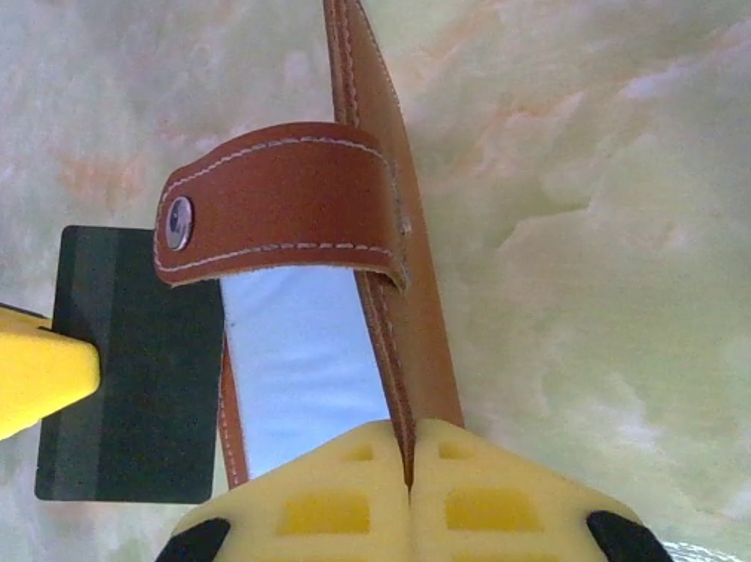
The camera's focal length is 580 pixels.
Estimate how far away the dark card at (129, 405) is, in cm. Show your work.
Actual size ≈ 8.3 cm
Edge pixels: (122, 500), (142, 231)
Size in pixels = √((142 − 122)² + (500 − 231)²) = 270 px
Distance from the camera = focal length × actual size ÷ size in pixels = 580 × 8.3 ÷ 270 = 17.8 cm
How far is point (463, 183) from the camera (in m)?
0.16
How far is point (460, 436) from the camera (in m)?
0.08
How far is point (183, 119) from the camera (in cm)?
25.5
